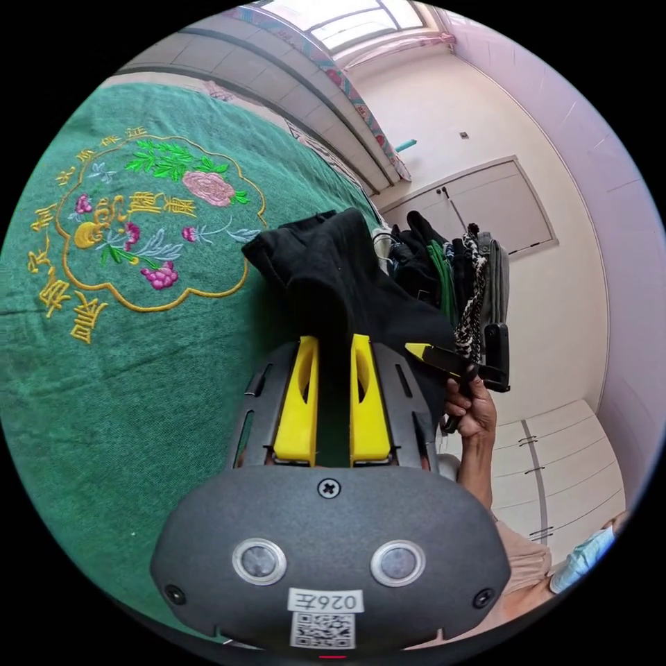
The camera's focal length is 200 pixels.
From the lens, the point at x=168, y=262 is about 13.3cm away.
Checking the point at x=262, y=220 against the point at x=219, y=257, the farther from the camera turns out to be the point at x=262, y=220.
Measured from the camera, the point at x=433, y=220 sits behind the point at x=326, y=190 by 148.3cm.
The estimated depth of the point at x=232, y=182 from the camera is 20.3cm.
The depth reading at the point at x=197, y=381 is 13.9cm.
